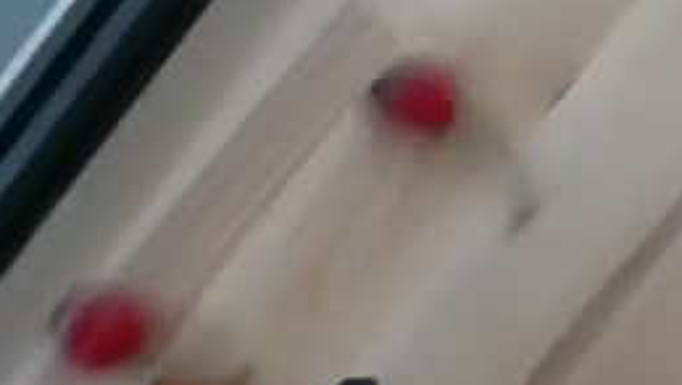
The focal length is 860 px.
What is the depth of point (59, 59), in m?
0.23
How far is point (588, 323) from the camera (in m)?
0.20
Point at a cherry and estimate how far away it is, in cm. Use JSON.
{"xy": [106, 320], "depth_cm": 21.6}
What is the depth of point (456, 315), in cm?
21.2
